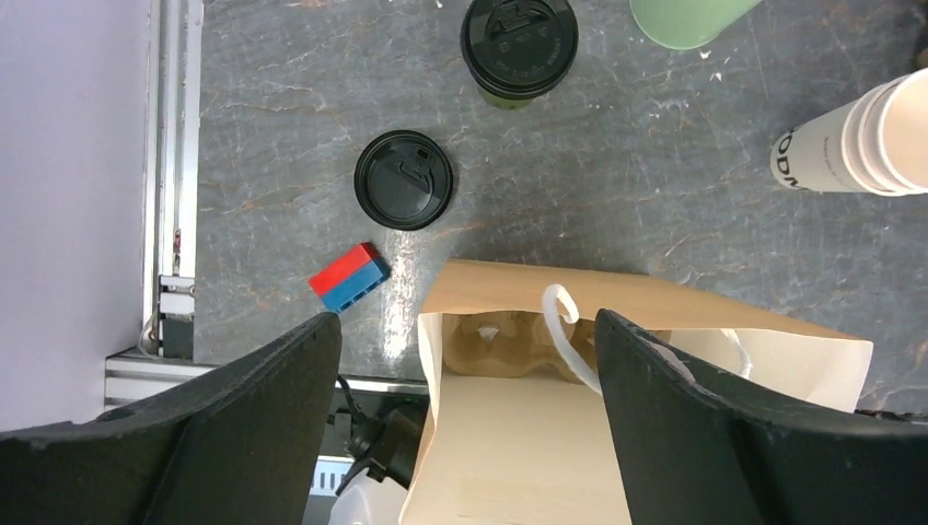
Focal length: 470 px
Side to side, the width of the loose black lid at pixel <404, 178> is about 9 cm.
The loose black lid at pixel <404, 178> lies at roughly 45 cm from the camera.
